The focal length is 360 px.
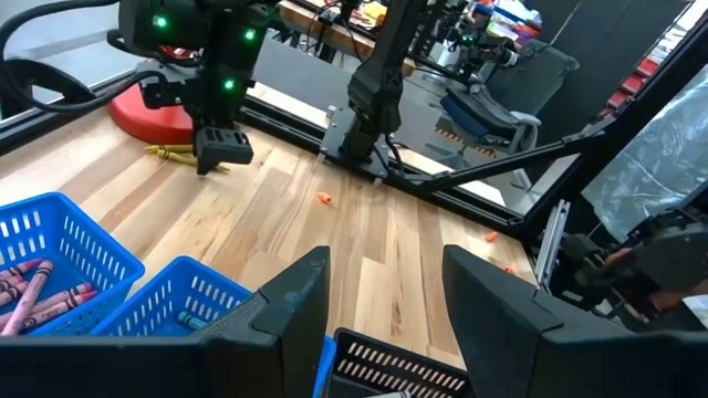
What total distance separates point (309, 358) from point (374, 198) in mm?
522

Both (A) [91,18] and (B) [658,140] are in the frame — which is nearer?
(B) [658,140]

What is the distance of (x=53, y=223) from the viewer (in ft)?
0.991

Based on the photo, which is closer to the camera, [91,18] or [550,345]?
[550,345]

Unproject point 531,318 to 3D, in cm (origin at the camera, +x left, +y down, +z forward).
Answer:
(-3.1, 2.1, 6.4)

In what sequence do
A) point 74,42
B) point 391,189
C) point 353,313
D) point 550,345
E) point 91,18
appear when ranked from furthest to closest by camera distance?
point 91,18, point 74,42, point 391,189, point 353,313, point 550,345

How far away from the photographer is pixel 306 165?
1.940ft

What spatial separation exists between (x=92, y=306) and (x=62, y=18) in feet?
10.298

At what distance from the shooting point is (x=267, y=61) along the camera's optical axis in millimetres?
1470

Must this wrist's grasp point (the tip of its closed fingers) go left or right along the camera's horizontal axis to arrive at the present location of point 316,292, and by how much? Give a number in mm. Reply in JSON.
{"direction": "left", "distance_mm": 19}

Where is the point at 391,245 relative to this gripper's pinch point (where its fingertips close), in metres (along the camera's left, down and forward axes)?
(-0.040, 0.045, 0.411)

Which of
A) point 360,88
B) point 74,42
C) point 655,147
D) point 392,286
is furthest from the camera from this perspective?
point 74,42

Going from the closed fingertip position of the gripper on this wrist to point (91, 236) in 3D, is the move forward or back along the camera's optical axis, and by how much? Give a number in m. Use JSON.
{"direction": "forward", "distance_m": 0.183}

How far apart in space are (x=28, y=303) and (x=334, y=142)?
0.466m

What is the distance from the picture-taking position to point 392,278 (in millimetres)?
469

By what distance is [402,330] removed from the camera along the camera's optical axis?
41.1 cm

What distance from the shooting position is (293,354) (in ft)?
0.218

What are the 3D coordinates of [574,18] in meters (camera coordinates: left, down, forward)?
(-2.007, -1.689, 3.256)

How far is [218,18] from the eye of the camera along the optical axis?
354mm

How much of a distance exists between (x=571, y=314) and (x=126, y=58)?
2.961 metres

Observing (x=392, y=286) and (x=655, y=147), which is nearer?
(x=392, y=286)

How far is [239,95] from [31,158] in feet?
0.761

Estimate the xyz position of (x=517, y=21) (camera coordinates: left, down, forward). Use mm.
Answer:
(-1602, -1796, 3536)

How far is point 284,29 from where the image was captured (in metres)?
1.535

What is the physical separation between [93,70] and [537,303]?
8.904 feet

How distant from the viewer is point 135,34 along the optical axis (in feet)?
1.021

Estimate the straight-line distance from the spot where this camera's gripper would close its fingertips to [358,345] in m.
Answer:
0.236
